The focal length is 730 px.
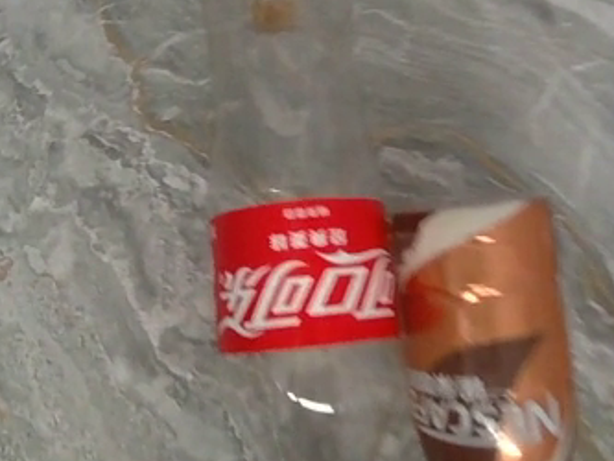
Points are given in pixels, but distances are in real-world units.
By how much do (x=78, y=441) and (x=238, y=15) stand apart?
0.581ft

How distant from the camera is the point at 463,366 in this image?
0.23 metres

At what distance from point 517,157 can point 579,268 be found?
5.2 cm

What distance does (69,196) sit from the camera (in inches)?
11.13

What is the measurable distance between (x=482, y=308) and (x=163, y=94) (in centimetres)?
15.2

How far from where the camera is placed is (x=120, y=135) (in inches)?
11.33

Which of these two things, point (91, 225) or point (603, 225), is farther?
point (603, 225)

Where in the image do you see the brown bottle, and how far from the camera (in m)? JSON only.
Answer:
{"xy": [484, 367], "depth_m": 0.230}

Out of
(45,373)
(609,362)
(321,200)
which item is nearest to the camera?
(321,200)

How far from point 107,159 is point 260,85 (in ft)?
0.22

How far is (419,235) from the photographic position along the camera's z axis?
0.788ft

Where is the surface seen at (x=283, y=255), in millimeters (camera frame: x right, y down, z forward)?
(-7, 7, 227)

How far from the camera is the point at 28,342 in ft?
0.90

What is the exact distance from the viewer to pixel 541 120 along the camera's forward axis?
12.05 inches

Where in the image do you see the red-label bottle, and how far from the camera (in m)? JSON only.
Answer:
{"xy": [301, 297], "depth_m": 0.225}

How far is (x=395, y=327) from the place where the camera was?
0.784 feet

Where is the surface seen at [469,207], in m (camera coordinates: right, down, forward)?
(0.052, -0.008, 0.233)

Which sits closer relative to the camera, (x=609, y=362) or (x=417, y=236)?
(x=417, y=236)

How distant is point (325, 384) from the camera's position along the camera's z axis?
0.28 m
